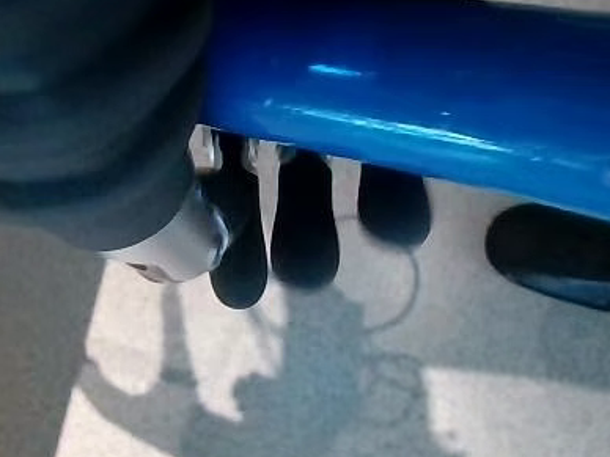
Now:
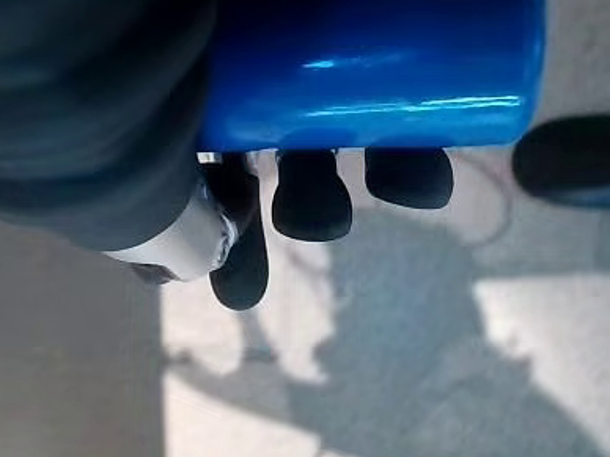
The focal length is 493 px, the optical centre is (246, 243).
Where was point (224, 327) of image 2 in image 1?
[153, 333]
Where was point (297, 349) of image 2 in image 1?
[224, 379]
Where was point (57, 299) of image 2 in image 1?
out of view
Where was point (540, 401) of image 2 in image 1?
out of view
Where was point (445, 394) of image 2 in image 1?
[369, 455]
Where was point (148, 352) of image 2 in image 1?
[61, 342]
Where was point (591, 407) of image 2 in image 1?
out of view
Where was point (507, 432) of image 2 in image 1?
out of view
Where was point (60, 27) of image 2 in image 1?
on the gripper
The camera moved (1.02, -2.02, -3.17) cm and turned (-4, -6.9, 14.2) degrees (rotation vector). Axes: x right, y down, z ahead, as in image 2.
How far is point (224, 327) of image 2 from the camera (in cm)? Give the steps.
In image 1: (153, 333)
Lens distortion: small
Without the rotation = (153, 333) rotated by (4, 6.9, -14.2) degrees = (234, 310)
Parallax in y = 310 − 327 = -17 px
Pixels from centre = 310 − 243 = 67 px
Depth = (focal length × move down − pixels from centre × move ahead) ÷ parallax = (493 × (-2.02) − 67 × (-3.17)) ÷ (-17) = (-995.86 − (-212.39)) ÷ (-17) = -783.47 ÷ (-17) = 46.1 cm
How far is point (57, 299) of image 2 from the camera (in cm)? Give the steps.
In image 1: out of view, so can't triangulate
Estimated depth ≈ 51.2 cm
